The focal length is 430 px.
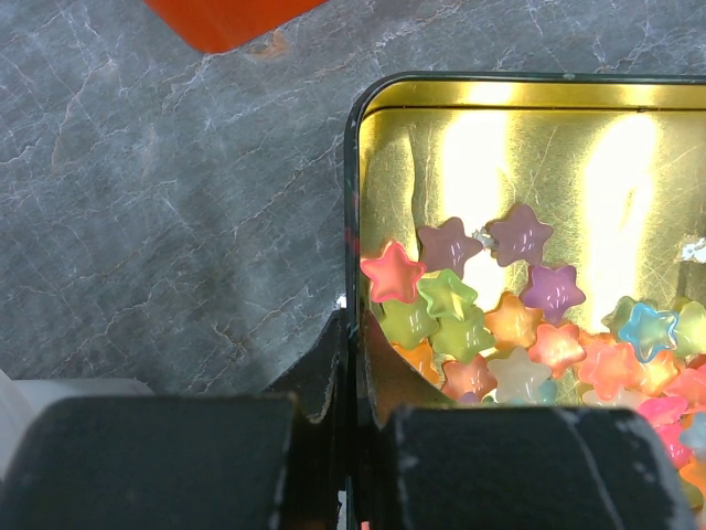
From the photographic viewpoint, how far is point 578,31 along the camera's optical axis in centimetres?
18.8

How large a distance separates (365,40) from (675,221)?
15.0 centimetres

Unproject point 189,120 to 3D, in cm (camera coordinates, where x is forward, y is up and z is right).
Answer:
(20.7, 7.0, -8.2)

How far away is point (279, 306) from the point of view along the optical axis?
0.205 m

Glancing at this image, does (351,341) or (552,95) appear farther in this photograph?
(552,95)

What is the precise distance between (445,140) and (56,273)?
20.0cm

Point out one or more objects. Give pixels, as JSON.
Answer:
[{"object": "gold tin", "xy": [355, 166]}]

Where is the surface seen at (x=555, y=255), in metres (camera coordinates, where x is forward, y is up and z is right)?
(0.161, 0.004, 0.073)

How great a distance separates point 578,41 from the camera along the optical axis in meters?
0.188

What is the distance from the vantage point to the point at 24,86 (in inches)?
8.51

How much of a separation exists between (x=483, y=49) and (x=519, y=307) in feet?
0.385

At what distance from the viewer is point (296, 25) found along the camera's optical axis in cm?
20.1

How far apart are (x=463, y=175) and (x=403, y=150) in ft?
0.080

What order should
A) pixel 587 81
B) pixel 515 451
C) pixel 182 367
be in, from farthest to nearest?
pixel 182 367
pixel 587 81
pixel 515 451

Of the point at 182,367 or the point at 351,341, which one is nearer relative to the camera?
the point at 351,341

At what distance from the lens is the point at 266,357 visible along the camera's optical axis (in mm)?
206

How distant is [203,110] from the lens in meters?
0.207

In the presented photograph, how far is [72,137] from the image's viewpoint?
0.214 meters
